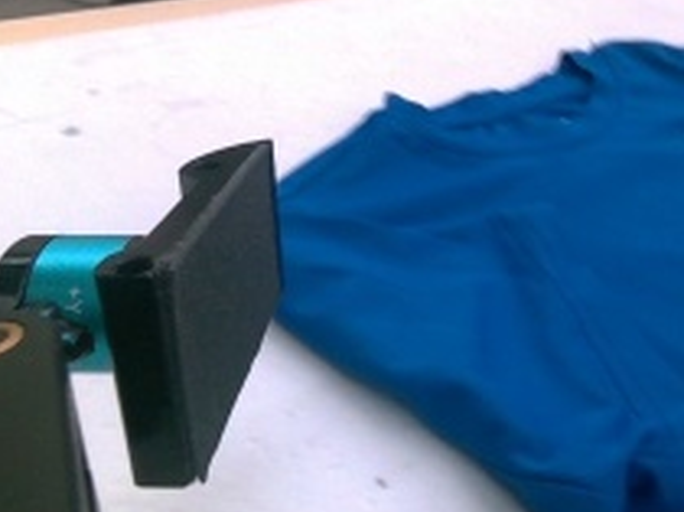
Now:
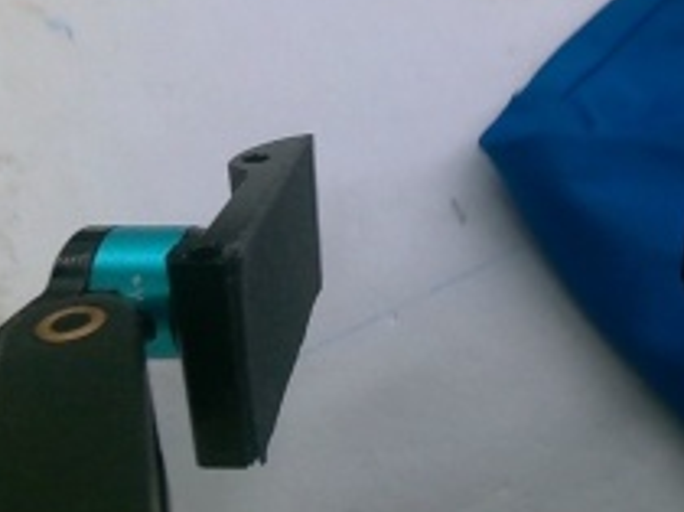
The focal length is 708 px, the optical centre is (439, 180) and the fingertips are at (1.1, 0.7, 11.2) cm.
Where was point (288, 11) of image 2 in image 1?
[86, 185]
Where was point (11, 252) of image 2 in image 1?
out of view
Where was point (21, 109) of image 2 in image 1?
out of view
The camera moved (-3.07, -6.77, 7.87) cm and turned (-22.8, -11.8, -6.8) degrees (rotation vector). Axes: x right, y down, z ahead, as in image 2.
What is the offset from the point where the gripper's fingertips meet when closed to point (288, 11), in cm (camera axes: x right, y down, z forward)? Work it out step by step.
Same point in image 1: (86, 185)
Lens distortion: small
Corrected for the turn = (86, 185) rotated by (22.8, 11.8, 6.8) degrees = (251, -136)
Parallax in y = -136 - 11 = -147 px
Pixels from centre = -136 - 180 = -316 px
Depth = (focal length * move down - pixels from centre * move ahead) / parallax = (708 * (-6.77) - (-316) * 7.87) / (-147) = (-4793.16 - (-2486.92)) / (-147) = -2306.24 / (-147) = 15.7 cm
Right of the camera = (x - centre x) * depth / focal length = (288 - 439) * 15.7 / 708 = -3.3 cm
Down from the camera = (y - centre y) * depth / focal length = (11 - 180) * 15.7 / 708 = -3.7 cm
Offset = (right, down, depth) - fingertips = (-3.3, -3.7, 15.7) - (1.1, 0.7, 11.2) = (-4.4, -4.4, 4.5) cm
Is that point where the fingertips would close? no
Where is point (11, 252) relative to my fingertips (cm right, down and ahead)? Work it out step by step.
Same point in image 1: out of view, so can't triangulate
Depth ≈ 11.8 cm
Right of the camera = (x - centre x) * depth / focal length = (11 - 439) * 11.8 / 708 = -7.1 cm
Down from the camera = (y - centre y) * depth / focal length = (252 - 180) * 11.8 / 708 = 1.2 cm
Offset = (right, down, depth) - fingertips = (-7.1, 1.2, 11.8) - (1.1, 0.7, 11.2) = (-8.2, 0.5, 0.6) cm
Is that point where the fingertips would close? no
